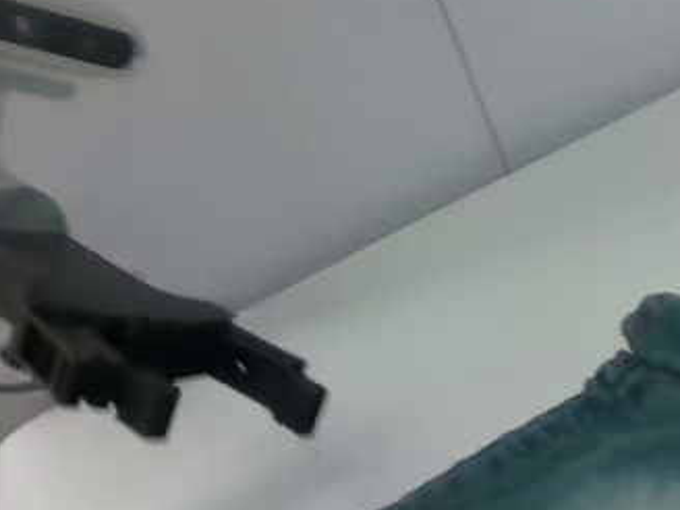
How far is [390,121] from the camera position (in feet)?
2.936

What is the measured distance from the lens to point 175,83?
851 millimetres

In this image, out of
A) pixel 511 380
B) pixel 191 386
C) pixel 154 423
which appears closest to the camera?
pixel 154 423

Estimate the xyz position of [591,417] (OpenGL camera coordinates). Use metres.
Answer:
(0.110, -0.071, -0.543)

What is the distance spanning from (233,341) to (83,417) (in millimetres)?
350

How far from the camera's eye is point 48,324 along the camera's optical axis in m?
0.465

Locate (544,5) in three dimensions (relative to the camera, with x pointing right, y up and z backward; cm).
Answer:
(14.6, 17.9, -89.6)

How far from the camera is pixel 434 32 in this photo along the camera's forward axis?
883mm

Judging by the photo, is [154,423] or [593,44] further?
[593,44]

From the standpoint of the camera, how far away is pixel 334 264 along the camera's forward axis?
2.919 ft

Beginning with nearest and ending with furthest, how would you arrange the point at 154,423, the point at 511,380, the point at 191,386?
the point at 154,423 → the point at 511,380 → the point at 191,386

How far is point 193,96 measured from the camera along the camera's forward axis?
0.856 m

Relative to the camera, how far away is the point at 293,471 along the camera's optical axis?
2.053ft

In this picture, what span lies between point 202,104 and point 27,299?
0.404 m

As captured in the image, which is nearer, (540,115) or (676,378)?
(676,378)

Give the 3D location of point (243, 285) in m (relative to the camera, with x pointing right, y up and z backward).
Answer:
(-0.069, -0.022, -0.902)

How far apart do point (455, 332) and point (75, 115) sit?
1.014ft

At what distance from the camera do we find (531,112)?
919mm

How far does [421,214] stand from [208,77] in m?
0.185

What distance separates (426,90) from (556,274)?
0.237 meters

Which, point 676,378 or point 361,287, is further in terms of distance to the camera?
point 361,287

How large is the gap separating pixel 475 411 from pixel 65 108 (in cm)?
38.1

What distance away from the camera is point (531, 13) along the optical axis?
89.5cm
